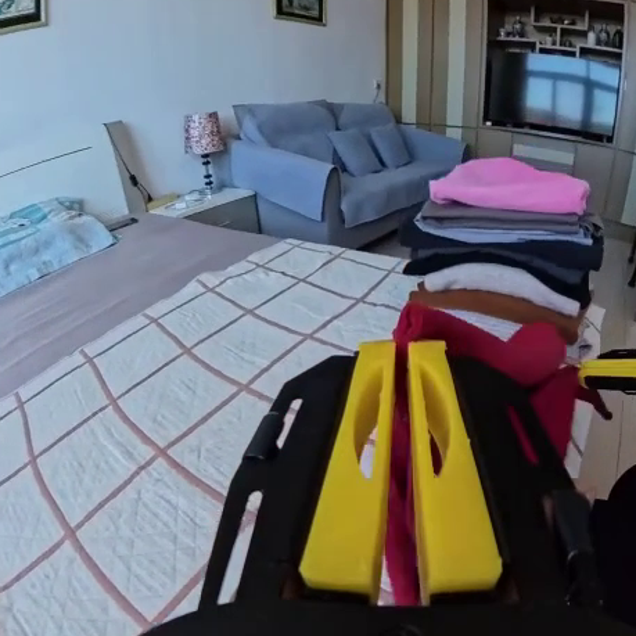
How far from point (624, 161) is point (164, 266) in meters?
3.441

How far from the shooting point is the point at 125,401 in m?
0.642

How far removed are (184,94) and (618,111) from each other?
10.612 feet

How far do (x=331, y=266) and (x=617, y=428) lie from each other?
47.98 inches

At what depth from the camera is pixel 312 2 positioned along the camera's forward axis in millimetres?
2506

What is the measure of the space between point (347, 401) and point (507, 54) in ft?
12.914

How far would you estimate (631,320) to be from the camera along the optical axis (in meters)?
1.725

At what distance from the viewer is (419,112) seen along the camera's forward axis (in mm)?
3365

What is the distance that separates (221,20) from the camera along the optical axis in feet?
6.765

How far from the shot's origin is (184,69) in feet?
6.612

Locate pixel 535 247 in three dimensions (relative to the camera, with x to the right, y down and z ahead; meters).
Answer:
(0.344, -0.119, 0.557)

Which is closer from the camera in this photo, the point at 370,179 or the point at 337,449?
the point at 337,449

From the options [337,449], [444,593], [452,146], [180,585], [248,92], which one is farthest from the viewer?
[452,146]

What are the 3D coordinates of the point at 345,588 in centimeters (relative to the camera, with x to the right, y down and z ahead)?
(0.3, 4.7, 5.8)

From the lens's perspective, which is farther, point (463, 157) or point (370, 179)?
point (463, 157)

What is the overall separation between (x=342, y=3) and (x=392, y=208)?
2.041 metres

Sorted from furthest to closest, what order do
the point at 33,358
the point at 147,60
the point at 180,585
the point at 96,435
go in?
the point at 147,60, the point at 33,358, the point at 96,435, the point at 180,585

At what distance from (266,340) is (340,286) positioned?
26.1 centimetres

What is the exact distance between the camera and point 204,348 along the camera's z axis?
76.4 cm

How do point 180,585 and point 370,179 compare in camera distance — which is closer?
point 180,585

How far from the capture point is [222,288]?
994 mm

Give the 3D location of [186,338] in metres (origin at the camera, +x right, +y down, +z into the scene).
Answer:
(-0.277, 0.040, 0.802)

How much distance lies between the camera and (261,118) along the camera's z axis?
7.482 feet
